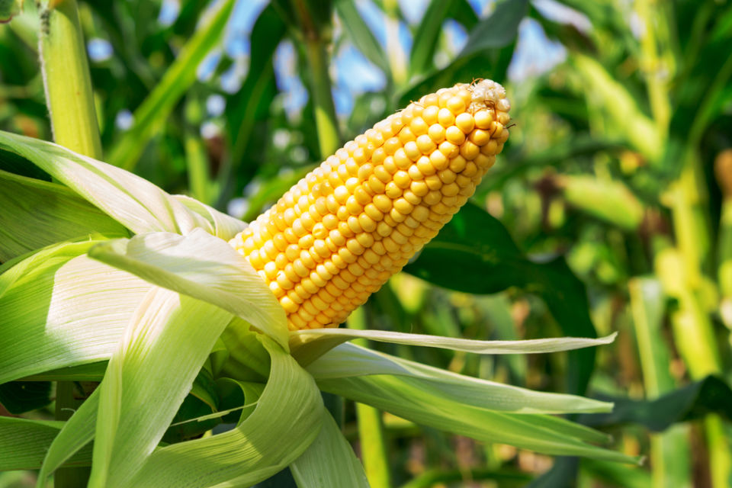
### I'd like to know the distance between the green husk leaf seen at (199,274) and the corn cob seen at (376,203). I need it in meters.
0.097 metres

### From this vantage point, how far off is the green husk leaf seen at (199,274) (meters)?
0.403 metres

### Does the corn cob seen at (376,203) lie beyond 1 metre of the camera?
No

### What distance is the corn leaf seen at (333,338) from the camera at (meters)?
0.460 metres

### What's the distance from my viewpoint to point (457,101) (meters)?
0.435 metres

